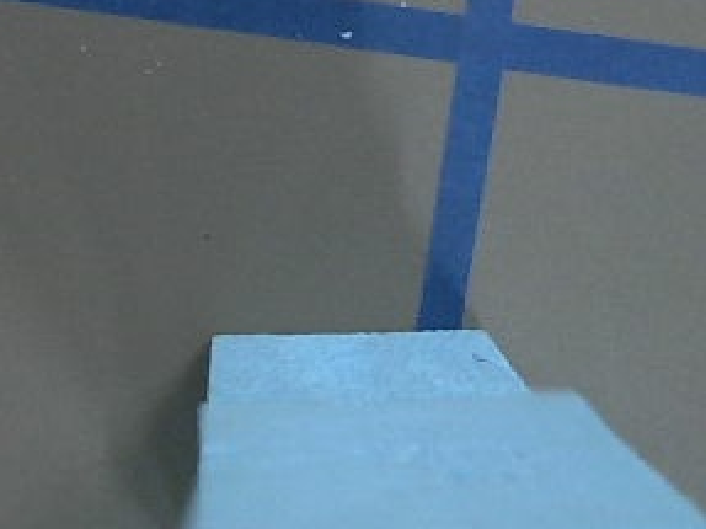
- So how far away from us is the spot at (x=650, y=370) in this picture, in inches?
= 10.1
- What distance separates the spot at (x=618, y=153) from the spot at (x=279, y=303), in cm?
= 7.9
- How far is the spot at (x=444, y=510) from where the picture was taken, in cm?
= 14.9
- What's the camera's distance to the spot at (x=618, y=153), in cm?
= 24.4
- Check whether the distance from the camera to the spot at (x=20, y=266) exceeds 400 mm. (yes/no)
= No
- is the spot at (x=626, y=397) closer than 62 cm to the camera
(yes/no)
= Yes
